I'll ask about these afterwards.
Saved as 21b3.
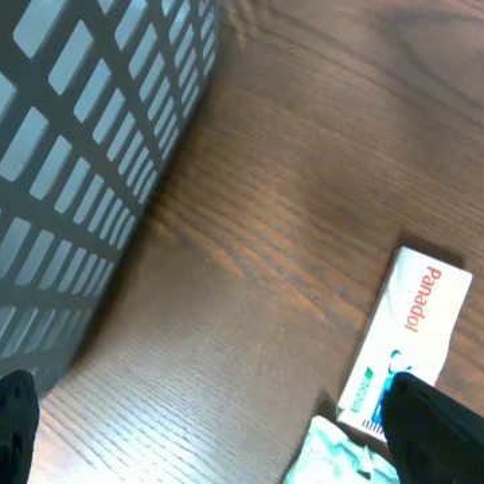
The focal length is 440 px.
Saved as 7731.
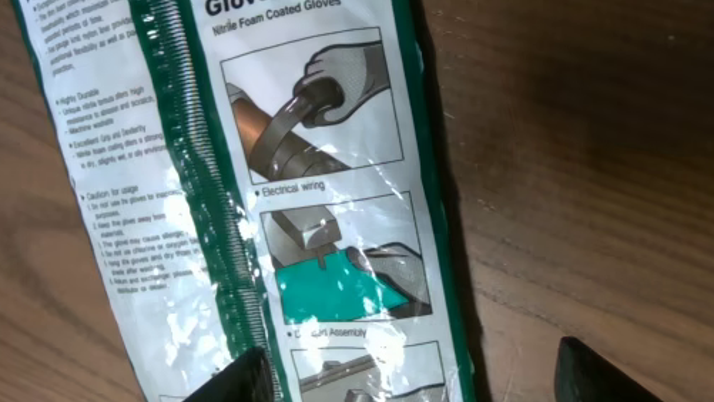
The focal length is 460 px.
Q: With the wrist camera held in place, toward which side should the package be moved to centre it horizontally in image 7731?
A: right
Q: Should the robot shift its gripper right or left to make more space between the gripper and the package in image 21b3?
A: left
